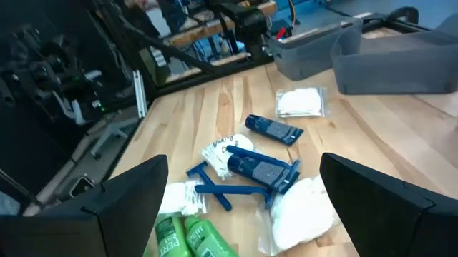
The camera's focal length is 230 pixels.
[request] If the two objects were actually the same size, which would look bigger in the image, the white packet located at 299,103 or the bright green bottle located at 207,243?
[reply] the bright green bottle
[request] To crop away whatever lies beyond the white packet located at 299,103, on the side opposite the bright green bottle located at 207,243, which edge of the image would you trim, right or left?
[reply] right
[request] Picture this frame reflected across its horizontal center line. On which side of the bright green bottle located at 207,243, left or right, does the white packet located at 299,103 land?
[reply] right
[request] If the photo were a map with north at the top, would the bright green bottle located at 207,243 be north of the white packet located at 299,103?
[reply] no
